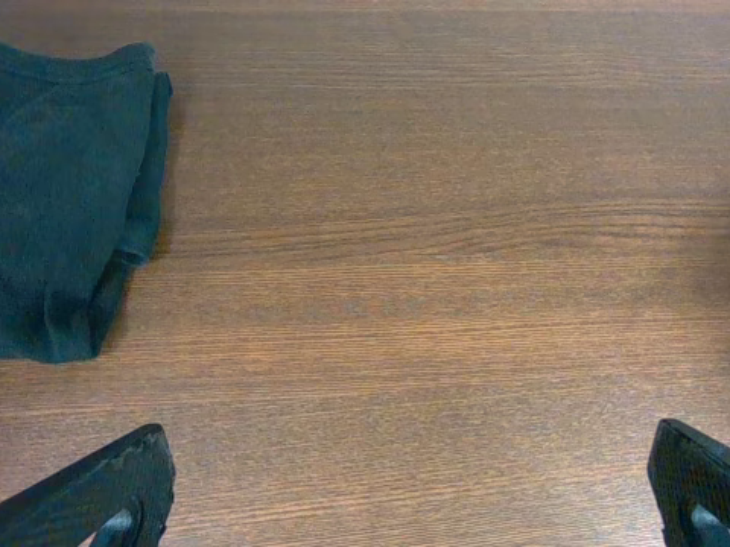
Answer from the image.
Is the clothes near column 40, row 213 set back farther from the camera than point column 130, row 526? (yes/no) Yes.
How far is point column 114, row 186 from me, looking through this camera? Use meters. About 0.365 m.
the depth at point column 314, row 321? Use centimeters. Depth: 35.3 cm.
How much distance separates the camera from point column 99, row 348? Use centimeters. Estimated at 34.2 cm.
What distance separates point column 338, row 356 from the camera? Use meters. It's about 0.342 m away.
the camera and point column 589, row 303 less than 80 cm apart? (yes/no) Yes.
